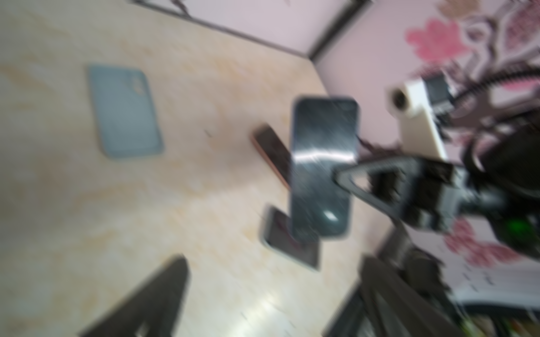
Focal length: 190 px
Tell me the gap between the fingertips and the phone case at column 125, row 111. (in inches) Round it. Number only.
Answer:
13
